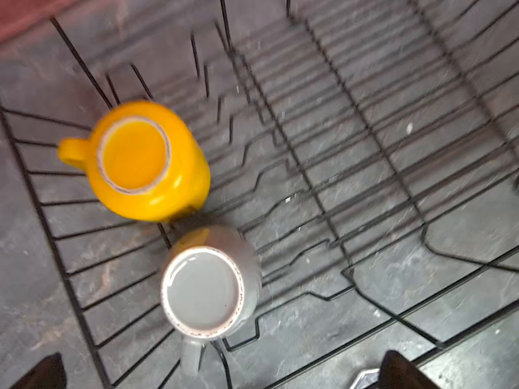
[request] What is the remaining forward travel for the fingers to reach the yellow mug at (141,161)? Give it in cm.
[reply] 13.8 cm
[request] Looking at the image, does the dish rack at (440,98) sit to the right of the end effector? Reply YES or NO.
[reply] YES
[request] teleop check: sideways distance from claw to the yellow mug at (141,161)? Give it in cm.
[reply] 5.4 cm to the left
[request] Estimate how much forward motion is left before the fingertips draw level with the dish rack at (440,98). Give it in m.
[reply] 0.281 m
